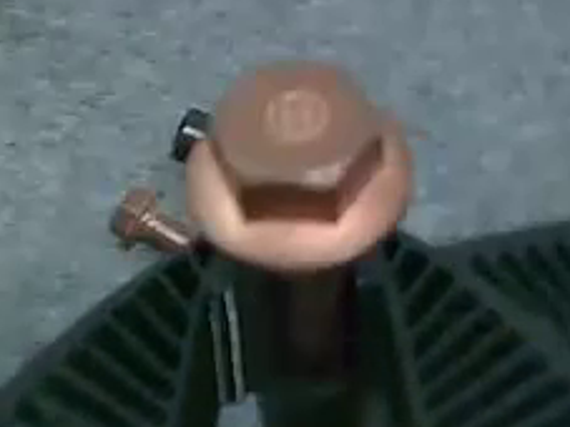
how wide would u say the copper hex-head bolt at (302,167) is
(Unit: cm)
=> 2.0 centimeters.
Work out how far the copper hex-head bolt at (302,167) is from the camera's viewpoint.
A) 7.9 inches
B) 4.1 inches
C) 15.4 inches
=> B)
